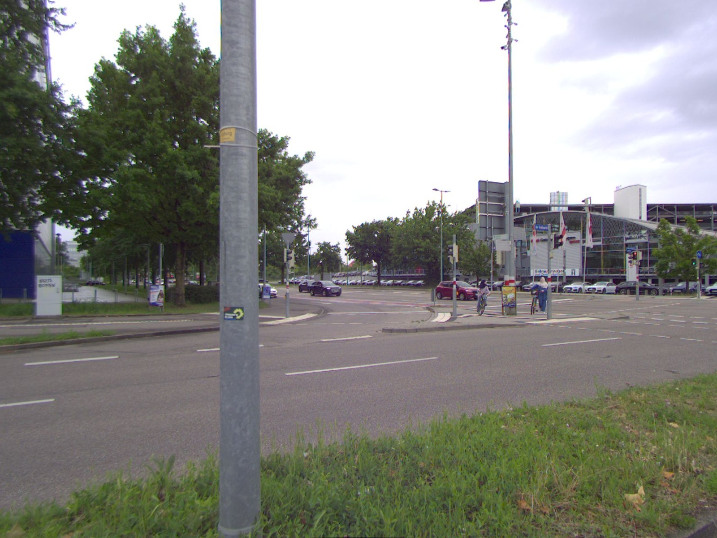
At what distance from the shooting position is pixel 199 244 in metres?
25.4

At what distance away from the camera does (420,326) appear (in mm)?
12753

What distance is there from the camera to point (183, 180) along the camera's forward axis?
2174 centimetres

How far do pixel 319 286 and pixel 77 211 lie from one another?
2689 cm

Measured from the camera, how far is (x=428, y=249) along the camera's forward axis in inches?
2462

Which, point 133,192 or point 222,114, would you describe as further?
point 133,192

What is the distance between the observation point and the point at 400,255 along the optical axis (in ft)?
212

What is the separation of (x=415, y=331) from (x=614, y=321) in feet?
25.3

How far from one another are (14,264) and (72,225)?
13967 mm

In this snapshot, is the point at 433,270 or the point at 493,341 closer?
the point at 493,341

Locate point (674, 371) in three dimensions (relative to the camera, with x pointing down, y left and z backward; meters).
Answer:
(1.52, -4.87, -6.74)

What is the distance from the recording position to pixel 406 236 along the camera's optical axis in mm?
64763

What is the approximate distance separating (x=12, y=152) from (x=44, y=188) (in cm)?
721

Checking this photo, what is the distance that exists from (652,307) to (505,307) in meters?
6.75

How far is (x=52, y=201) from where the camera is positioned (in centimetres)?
2185

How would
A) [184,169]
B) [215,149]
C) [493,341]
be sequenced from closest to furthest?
[215,149] → [493,341] → [184,169]

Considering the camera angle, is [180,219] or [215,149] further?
[180,219]

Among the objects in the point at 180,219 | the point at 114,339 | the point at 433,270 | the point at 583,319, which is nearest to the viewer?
the point at 114,339

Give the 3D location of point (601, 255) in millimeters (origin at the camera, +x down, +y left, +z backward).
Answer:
(-1893, -36185, -65401)

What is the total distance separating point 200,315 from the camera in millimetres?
17752

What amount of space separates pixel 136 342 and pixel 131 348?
3.37 feet

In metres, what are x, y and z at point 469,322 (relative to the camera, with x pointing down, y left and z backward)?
(1.60, -3.46, -13.70)

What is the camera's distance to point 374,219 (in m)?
73.0
